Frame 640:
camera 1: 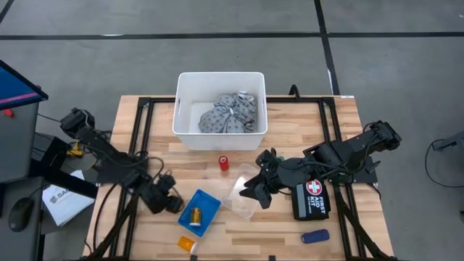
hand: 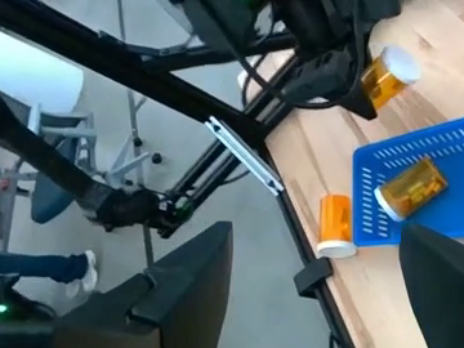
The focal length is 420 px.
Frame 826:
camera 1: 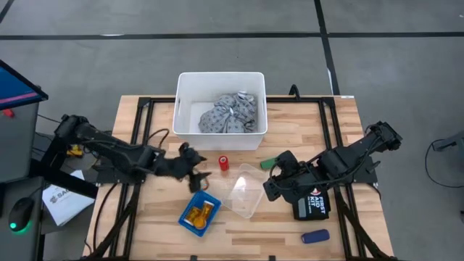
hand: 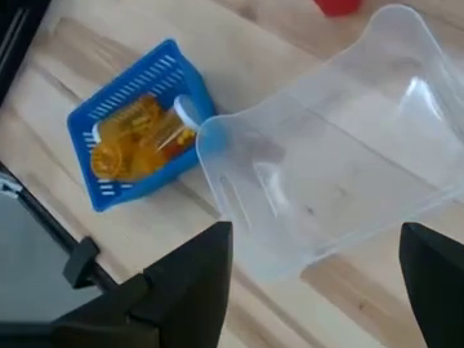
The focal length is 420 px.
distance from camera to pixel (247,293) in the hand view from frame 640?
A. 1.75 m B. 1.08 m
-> A
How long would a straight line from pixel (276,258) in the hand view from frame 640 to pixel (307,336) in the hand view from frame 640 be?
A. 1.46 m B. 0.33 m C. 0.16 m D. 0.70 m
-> B
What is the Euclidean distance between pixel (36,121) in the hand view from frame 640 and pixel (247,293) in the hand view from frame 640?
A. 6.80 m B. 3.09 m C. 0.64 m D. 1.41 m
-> D
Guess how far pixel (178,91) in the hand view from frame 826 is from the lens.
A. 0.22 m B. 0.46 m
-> B
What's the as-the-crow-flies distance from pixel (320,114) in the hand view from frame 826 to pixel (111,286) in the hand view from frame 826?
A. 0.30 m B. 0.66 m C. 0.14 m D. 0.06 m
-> A
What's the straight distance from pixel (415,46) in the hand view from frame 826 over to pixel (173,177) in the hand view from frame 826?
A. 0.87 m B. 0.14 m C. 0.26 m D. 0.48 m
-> C
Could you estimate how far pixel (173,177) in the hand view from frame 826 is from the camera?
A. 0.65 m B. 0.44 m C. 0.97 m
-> B
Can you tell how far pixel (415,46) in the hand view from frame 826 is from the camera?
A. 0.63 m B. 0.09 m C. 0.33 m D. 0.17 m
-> C
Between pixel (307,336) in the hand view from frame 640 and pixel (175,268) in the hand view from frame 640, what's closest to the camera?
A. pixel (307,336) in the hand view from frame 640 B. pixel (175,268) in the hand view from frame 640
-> B
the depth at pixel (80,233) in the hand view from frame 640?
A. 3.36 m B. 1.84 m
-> A
